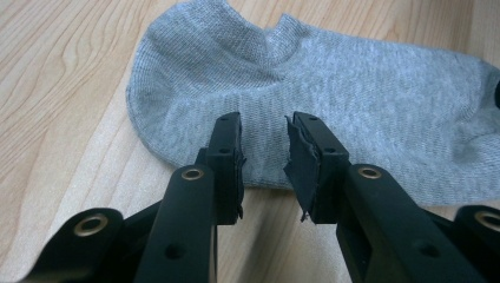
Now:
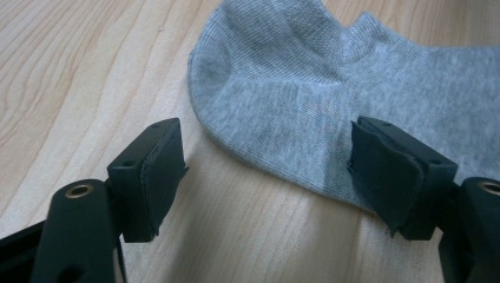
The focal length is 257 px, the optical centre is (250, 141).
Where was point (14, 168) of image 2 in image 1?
[103, 91]
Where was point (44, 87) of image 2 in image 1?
[118, 34]
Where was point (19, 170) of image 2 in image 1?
[107, 93]
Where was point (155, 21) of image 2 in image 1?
out of view
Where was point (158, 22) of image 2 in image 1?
out of view
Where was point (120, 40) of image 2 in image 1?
out of view
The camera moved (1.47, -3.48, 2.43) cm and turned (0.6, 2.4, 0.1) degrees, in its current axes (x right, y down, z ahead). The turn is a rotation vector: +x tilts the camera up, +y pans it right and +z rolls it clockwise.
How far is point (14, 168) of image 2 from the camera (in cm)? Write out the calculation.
In image 1: (103, 91)
Lens distortion: small
With the camera's turn undone = (103, 91) rotated by (-0.6, -2.4, -0.1) degrees = (89, 93)
Shift in x = 89 − 14 = 75 px
Pixels from centre = 89 − 250 = -161 px
Depth = (focal length × move right − pixels from centre × move ahead) / shift = (257 × 1.47 − (-161) × 2.43) / 75 = (377.79 − (-391.23)) / 75 = 769.02 / 75 = 10.3 cm
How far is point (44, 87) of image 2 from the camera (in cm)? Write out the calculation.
In image 1: (118, 34)
Lens distortion: small
With the camera's turn undone = (118, 34) rotated by (-0.6, -2.4, -0.1) degrees = (105, 35)
Shift in x = 105 − 44 = 61 px
Pixels from centre = 105 − 250 = -145 px
Depth = (focal length × move right − pixels from centre × move ahead) / shift = (257 × 1.47 − (-145) × 2.43) / 61 = (377.79 − (-352.35)) / 61 = 730.14 / 61 = 12.0 cm
